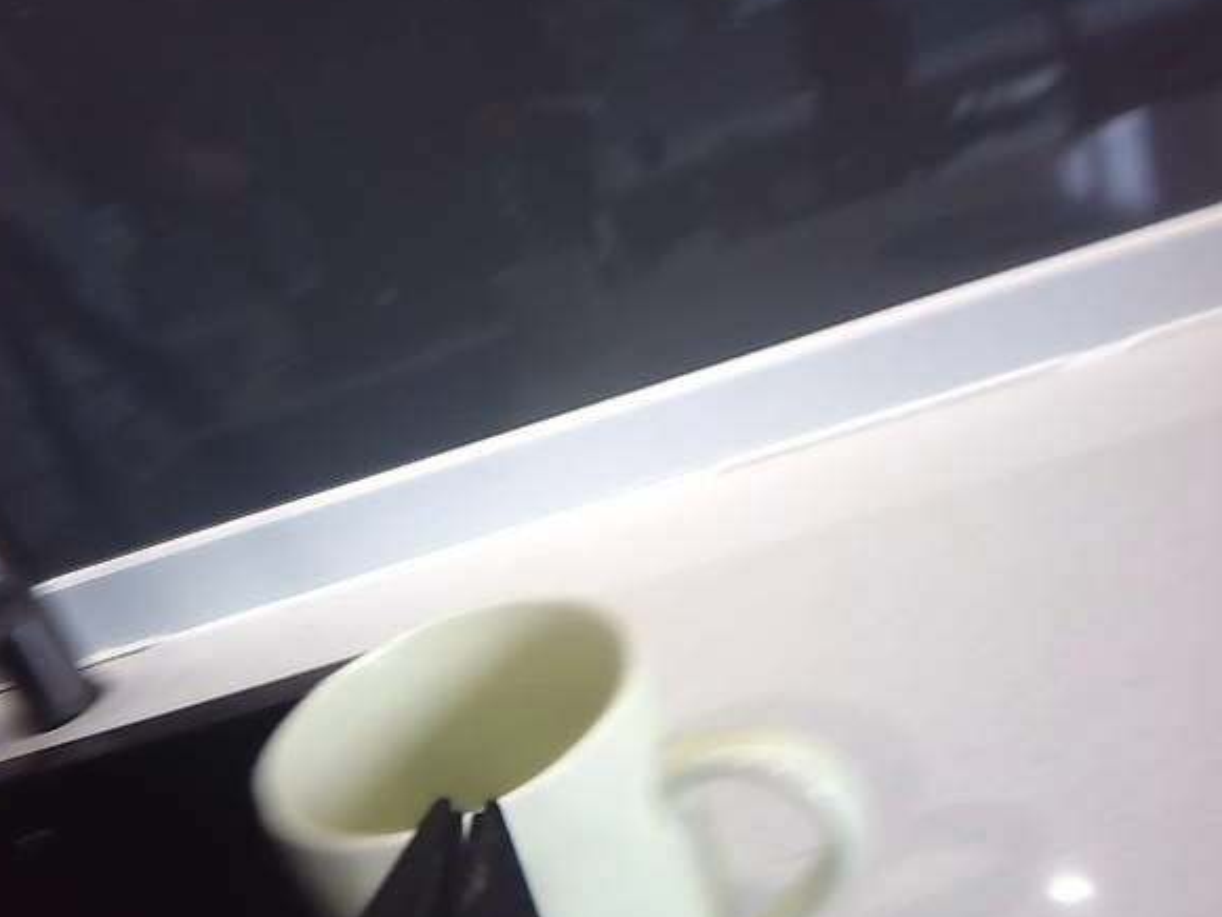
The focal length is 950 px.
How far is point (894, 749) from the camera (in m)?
0.285
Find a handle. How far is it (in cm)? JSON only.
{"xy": [804, 768], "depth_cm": 18.3}
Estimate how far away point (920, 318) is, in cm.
51.3
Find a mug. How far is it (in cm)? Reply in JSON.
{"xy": [514, 703], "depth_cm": 24.3}
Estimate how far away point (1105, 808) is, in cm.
24.1
